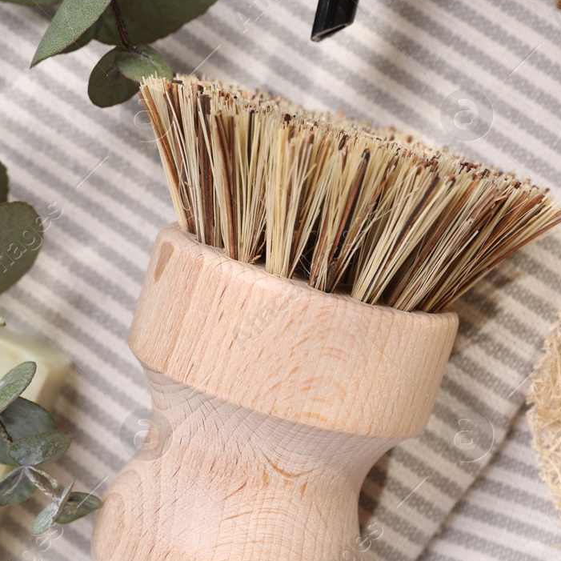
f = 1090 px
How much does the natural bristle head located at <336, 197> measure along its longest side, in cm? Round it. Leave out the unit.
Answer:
6
